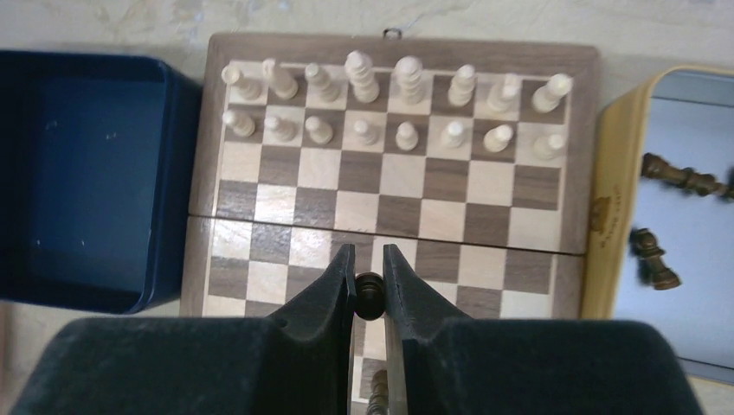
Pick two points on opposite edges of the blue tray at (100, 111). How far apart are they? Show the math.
Real span ≈ 18.7 cm
Edge pixels: (90, 310), (101, 56)
Apparent span = sqrt((101 - 90)^2 + (310 - 56)^2) = 254 px
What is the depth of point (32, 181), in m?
0.334
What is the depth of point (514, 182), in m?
0.258
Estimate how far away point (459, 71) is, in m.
0.227
